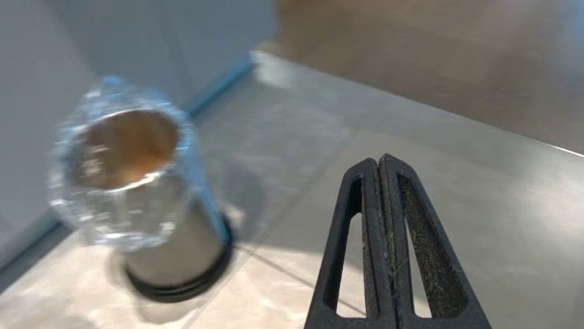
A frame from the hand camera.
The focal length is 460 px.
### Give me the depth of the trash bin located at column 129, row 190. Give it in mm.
Around 651 mm.

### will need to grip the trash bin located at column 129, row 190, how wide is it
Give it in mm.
Around 209 mm.

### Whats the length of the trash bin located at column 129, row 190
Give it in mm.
Around 371 mm.

